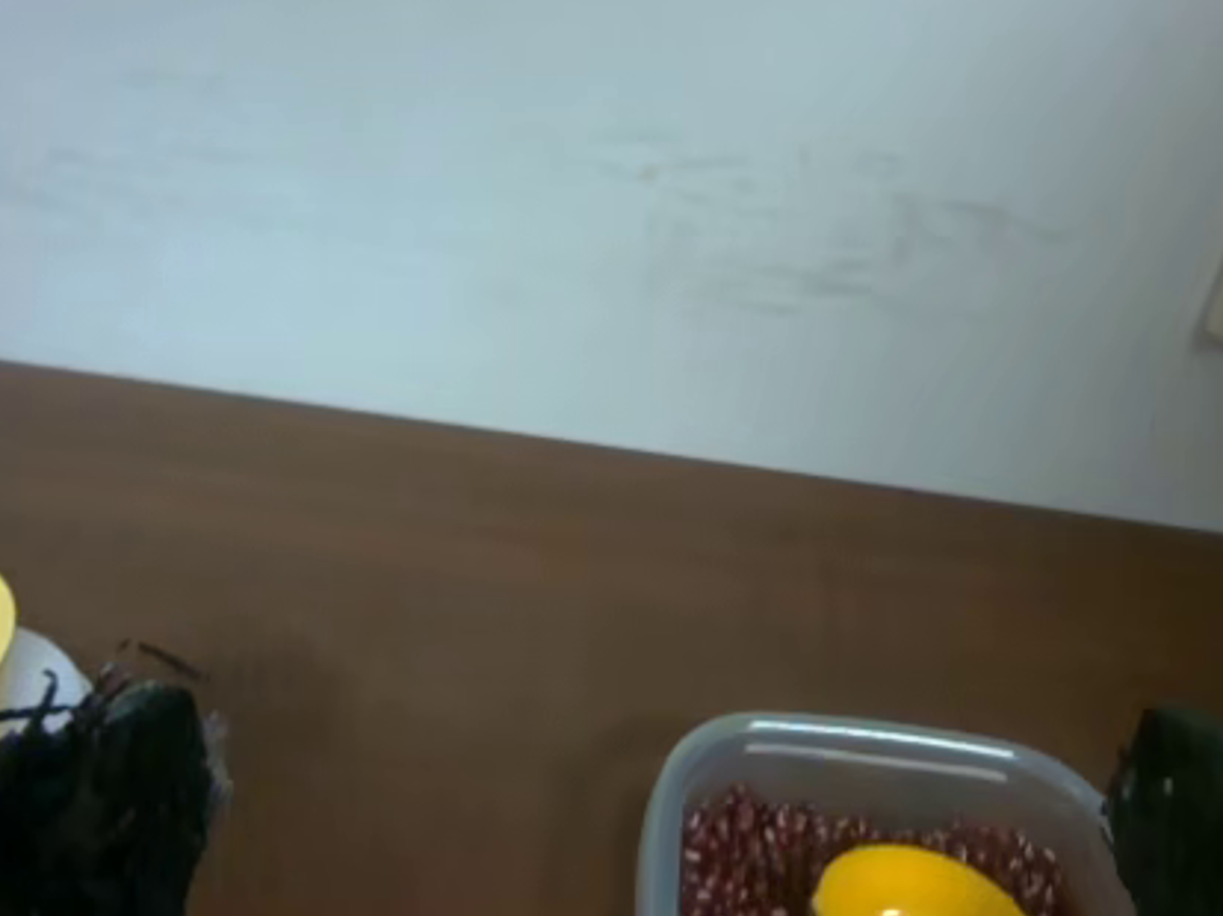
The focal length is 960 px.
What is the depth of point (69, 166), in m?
0.564
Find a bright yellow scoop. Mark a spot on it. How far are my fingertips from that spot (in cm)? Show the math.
Where the fingertips would meet: pixel (672, 740), depth: about 9.5 cm
Bright yellow scoop: pixel (890, 882), depth: about 31.3 cm
Ahead = object depth - fingertip depth = 31.3 - 9.5 = 21.8 cm
Right of the fingertips: about 7.1 cm
Down from the fingertips: about 12.7 cm
Total distance = sqrt(ahead^2 + right^2 + down^2) = sqrt(21.8^2 + 7.1^2 + 12.7^2) = 26.2 cm
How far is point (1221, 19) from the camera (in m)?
0.502
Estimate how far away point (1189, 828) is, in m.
0.083
